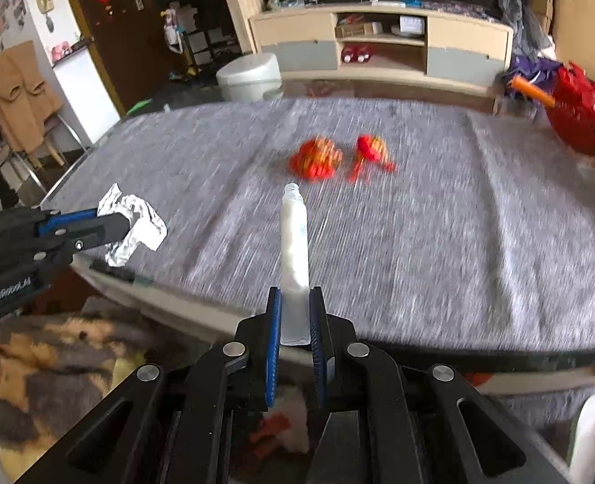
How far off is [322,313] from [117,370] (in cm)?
47.1

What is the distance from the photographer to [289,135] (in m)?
0.396

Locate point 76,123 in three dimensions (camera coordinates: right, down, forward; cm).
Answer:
(-142.1, -74.1, 124.7)

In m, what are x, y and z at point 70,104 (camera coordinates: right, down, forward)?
(-1.416, -0.839, 1.139)

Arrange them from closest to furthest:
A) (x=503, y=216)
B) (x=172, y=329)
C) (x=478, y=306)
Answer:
(x=478, y=306) < (x=503, y=216) < (x=172, y=329)

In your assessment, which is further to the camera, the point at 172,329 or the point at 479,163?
the point at 172,329

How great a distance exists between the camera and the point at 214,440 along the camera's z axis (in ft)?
0.157

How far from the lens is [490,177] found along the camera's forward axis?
0.925 ft

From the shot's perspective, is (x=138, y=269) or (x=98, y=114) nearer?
(x=138, y=269)

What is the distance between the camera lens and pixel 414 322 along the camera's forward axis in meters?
0.204

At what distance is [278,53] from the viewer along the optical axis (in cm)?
136.6

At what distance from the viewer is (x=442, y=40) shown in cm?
100.2

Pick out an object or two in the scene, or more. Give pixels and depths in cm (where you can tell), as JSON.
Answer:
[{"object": "empty clear tube", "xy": [295, 243]}, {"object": "wrapper", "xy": [134, 225], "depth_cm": 15.8}]

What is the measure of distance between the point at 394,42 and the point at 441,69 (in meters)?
0.296

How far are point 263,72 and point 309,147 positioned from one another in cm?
114.3

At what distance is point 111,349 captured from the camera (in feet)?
1.205

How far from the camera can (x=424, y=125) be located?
1.202 feet

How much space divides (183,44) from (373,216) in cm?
232.0
